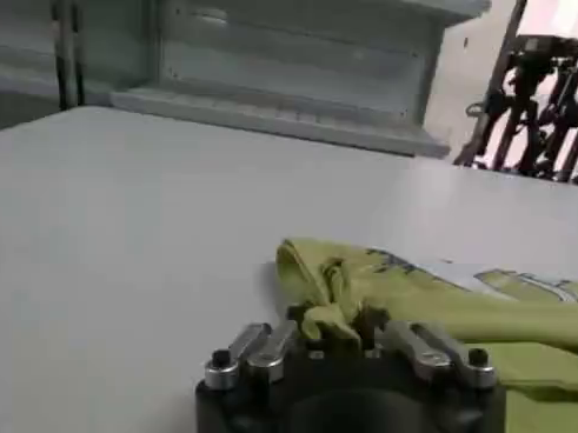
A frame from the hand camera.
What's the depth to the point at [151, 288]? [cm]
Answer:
23.2
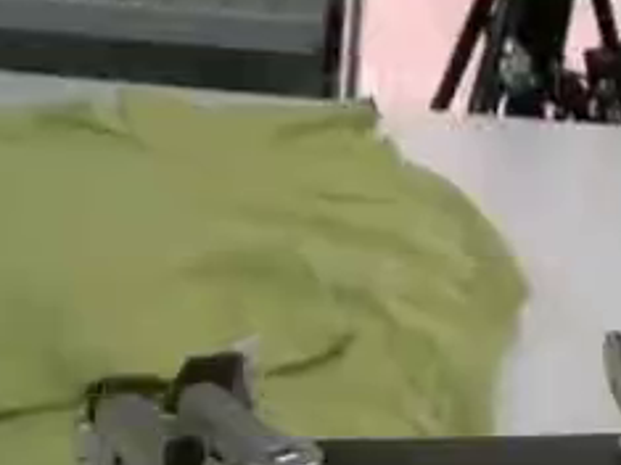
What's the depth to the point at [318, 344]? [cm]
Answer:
31.3
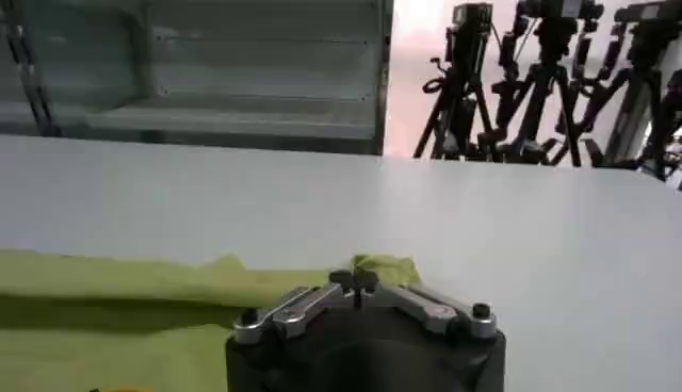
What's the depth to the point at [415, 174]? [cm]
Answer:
52.3
